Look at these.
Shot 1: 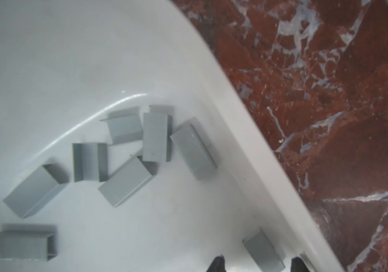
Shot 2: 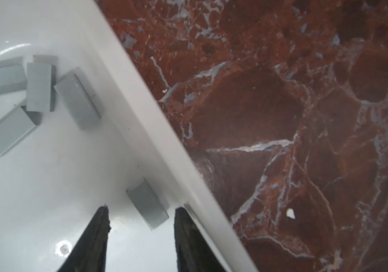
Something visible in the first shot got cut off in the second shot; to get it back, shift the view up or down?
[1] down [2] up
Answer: [2] up
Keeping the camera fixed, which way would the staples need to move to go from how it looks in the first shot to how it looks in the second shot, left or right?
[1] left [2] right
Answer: [1] left
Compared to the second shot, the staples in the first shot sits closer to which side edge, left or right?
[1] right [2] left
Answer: [1] right
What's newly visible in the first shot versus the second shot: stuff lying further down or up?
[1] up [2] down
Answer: [1] up
